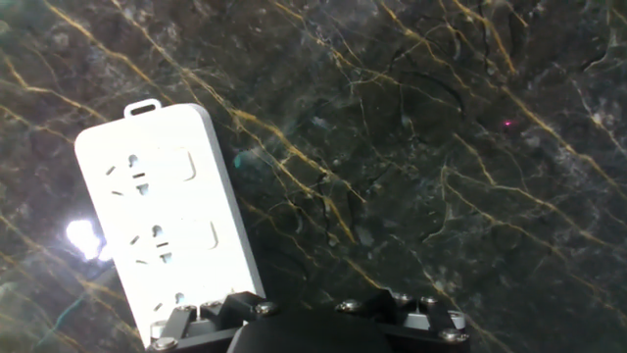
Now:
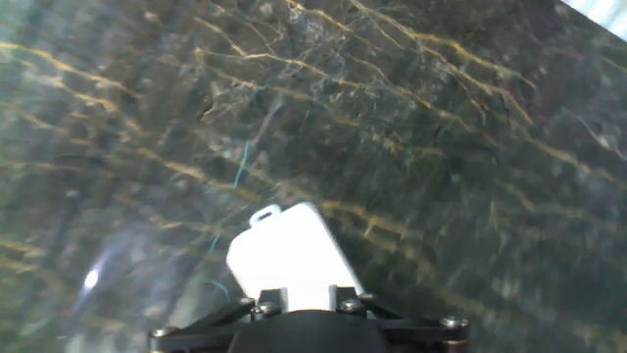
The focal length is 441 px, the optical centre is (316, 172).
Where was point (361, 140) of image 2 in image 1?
[301, 40]
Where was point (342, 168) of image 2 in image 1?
[270, 70]
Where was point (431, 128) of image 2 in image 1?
[390, 48]
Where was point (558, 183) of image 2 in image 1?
[531, 158]
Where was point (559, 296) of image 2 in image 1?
[505, 304]
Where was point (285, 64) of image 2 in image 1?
out of view
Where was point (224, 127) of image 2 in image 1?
out of view
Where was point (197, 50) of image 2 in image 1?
out of view
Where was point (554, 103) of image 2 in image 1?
[547, 54]
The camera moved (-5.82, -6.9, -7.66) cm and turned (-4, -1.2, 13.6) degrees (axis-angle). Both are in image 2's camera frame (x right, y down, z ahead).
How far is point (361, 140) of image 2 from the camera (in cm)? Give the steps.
Match in image 1: (301, 40)
Lens distortion: small
Without the rotation = (301, 40) rotated by (4, 1.2, -13.6) degrees = (275, 13)
Parallax in y = 13 - 140 = -127 px
Pixels from centre = 13 - 172 = -159 px
Depth = (focal length · move down - pixels from centre · move ahead) / parallax = (441 · (-6.9) - (-159) · (-7.66)) / (-127) = (-3042.9 - 1217.94) / (-127) = -4260.84 / (-127) = 33.5 cm
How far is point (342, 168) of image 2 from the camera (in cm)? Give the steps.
Match in image 1: (270, 70)
Lens distortion: small
Without the rotation = (270, 70) rotated by (4, 1.2, -13.6) degrees = (252, 50)
Parallax in y = 50 - 168 = -118 px
Pixels from centre = 50 - 172 = -122 px
Depth = (focal length · move down - pixels from centre · move ahead) / parallax = (441 · (-6.9) - (-122) · (-7.66)) / (-118) = (-3042.9 - 934.52) / (-118) = -3977.42 / (-118) = 33.7 cm
